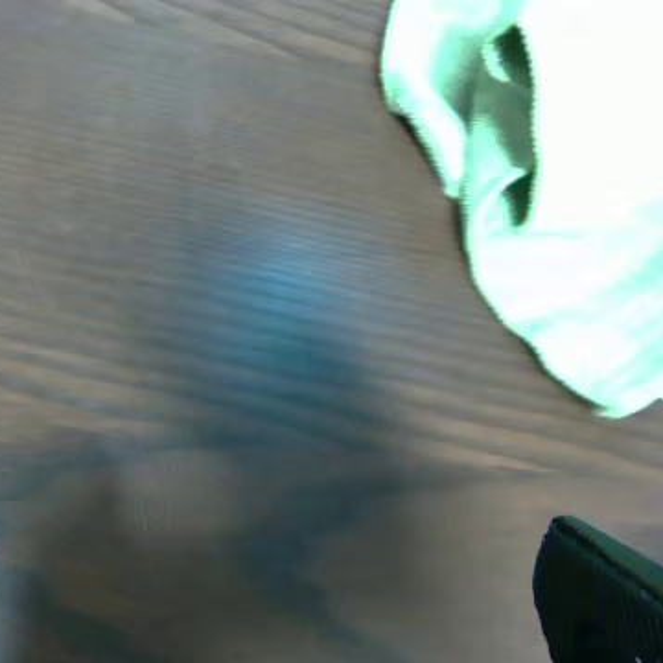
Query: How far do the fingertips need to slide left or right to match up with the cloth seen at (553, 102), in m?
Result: 0.11 m to the right
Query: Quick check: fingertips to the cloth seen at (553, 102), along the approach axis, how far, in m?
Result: 0.16 m
